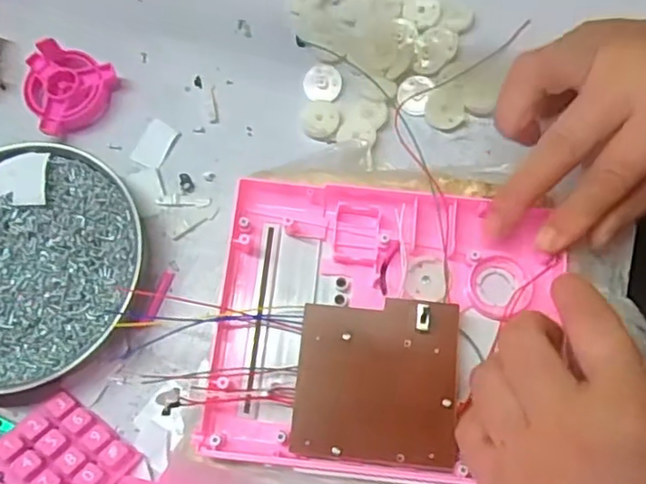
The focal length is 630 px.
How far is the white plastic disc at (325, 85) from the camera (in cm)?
37.5
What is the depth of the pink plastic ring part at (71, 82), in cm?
37.9
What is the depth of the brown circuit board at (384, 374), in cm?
28.6
